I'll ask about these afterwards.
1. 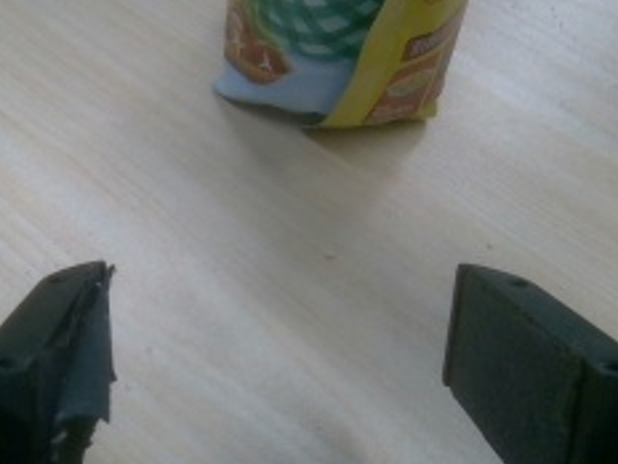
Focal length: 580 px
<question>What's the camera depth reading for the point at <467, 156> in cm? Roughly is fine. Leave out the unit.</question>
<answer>19</answer>
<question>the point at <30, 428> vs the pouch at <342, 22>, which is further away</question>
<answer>pouch at <342, 22></answer>
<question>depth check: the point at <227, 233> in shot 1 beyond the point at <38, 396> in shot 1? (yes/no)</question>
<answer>Yes.</answer>
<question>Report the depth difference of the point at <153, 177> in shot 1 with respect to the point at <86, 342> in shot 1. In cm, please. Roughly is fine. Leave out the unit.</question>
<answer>9</answer>
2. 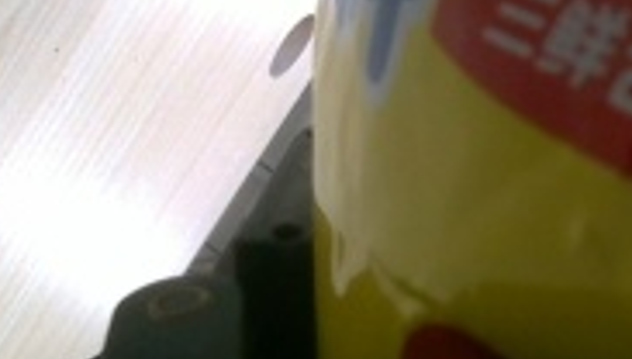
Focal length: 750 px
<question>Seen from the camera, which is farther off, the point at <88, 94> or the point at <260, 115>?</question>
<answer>point at <260, 115></answer>
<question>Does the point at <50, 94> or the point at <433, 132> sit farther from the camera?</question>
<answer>point at <50, 94></answer>
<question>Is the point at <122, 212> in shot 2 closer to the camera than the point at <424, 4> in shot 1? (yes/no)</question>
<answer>No.</answer>
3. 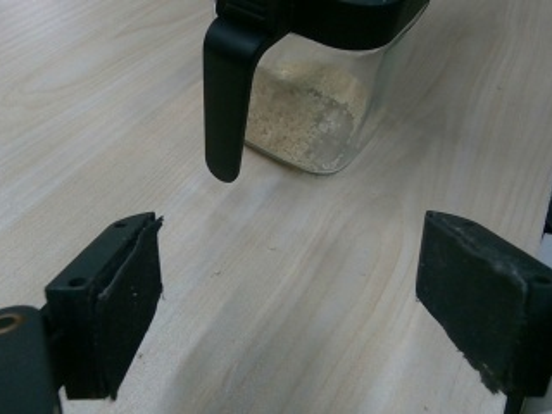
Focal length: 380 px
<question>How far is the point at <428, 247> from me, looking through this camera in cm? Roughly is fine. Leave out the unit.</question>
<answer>9</answer>
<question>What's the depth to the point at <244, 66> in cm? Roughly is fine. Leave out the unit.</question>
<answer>11</answer>
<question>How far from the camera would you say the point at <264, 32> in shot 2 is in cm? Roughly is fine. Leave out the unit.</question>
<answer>47</answer>
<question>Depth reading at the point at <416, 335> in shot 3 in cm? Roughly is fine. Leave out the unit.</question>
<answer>14</answer>
